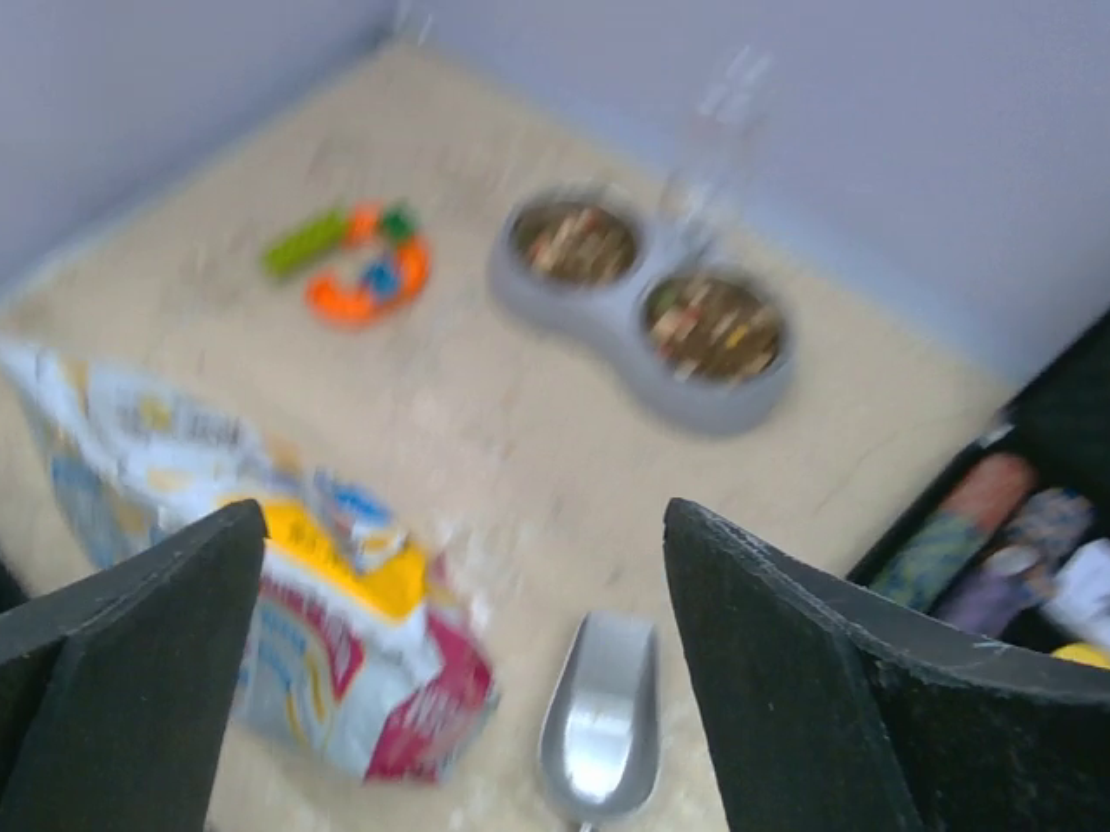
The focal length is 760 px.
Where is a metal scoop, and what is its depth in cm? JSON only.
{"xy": [597, 737], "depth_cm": 53.7}
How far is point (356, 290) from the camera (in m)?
0.746
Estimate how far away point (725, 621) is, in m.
0.114
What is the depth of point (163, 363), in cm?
71.9
